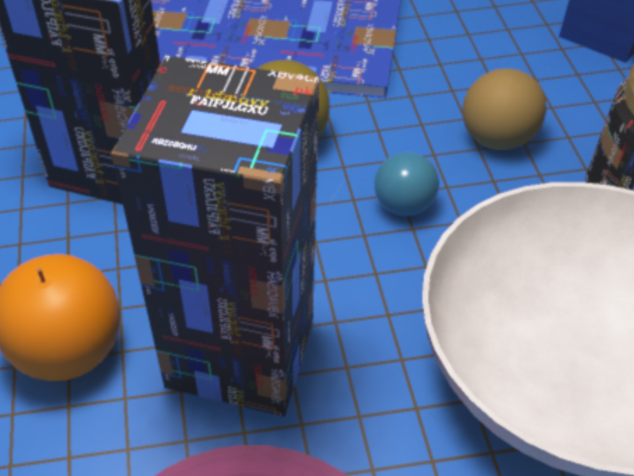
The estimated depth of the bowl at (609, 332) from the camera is 531 mm.
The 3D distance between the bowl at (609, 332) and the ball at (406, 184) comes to 151 mm.
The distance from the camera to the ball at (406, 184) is 563 mm.
